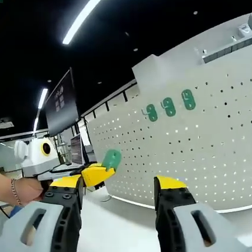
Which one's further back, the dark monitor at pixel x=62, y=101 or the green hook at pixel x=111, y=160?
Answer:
the dark monitor
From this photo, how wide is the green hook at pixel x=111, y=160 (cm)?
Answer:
2.6 cm
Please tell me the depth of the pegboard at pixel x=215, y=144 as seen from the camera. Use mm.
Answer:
197 mm
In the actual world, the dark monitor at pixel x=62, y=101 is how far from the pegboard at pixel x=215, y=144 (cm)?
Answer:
87.6 cm
